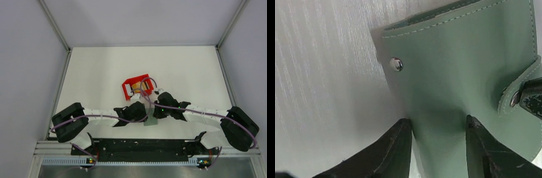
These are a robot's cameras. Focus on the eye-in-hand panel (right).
In the photo, the grey-green card holder at pixel 461,64 is found to the right of the gripper.
Measured from the camera, the grey-green card holder at pixel 461,64 is 0.14 metres away.
